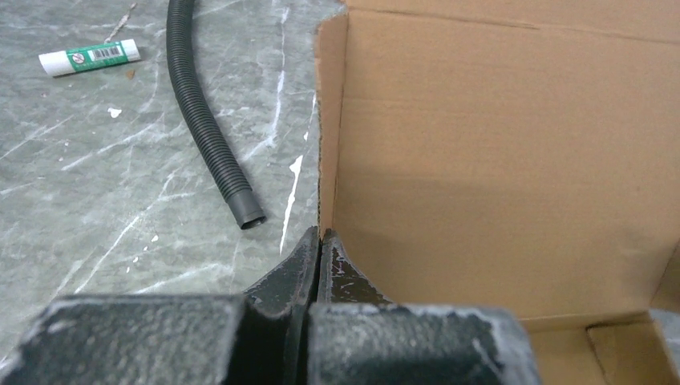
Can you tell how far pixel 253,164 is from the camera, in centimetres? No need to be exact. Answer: Approx. 33 centimetres.
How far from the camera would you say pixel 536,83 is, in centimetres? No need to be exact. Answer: Approx. 19 centimetres.
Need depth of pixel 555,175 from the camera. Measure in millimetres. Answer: Approx. 214 millimetres.
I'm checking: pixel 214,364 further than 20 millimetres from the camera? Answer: Yes.
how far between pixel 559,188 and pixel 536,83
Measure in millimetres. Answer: Approx. 70 millimetres.
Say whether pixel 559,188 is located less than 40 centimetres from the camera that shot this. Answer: Yes.
